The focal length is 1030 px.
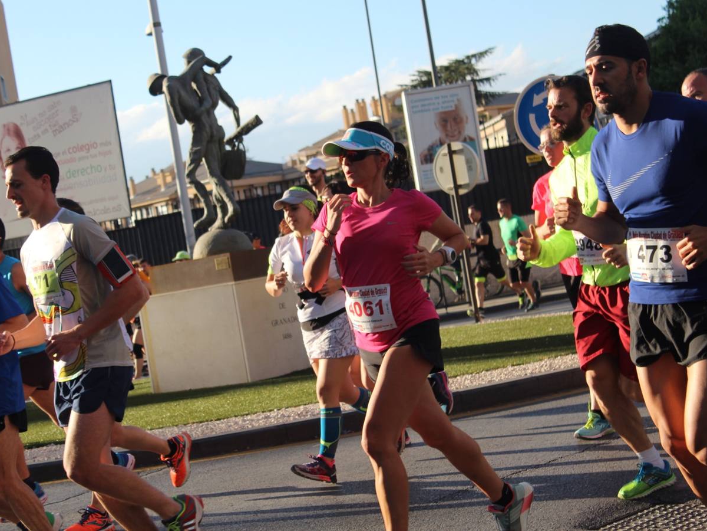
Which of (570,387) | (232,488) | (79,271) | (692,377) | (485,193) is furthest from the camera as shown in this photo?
(485,193)

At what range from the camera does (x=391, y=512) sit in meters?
4.16

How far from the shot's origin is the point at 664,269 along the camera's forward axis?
150 inches

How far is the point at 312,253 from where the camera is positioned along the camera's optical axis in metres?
4.81

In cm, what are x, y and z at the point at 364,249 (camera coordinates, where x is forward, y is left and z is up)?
(458, -5, 7)

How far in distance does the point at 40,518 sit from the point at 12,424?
490mm

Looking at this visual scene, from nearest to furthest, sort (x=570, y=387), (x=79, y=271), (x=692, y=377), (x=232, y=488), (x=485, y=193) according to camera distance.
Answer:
(x=692, y=377) < (x=79, y=271) < (x=232, y=488) < (x=570, y=387) < (x=485, y=193)

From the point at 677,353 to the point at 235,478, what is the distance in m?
4.21

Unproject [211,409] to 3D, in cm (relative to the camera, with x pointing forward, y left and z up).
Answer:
(1068, 149, -150)

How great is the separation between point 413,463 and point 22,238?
23752mm

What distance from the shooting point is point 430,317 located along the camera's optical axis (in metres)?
4.58

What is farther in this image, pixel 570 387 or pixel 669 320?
pixel 570 387

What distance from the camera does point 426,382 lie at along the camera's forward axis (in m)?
4.56

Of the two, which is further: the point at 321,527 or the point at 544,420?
the point at 544,420

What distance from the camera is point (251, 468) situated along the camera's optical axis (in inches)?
301

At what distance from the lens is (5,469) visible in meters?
4.97

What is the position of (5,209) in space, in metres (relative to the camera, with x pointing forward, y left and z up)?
(27.79, 9.50, 1.52)

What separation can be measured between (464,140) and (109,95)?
940cm

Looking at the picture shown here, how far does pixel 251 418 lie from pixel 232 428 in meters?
0.36

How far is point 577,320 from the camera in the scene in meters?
5.48

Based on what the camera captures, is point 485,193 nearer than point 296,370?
No

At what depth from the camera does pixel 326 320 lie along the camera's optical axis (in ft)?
22.0

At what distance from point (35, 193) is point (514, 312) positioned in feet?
48.1
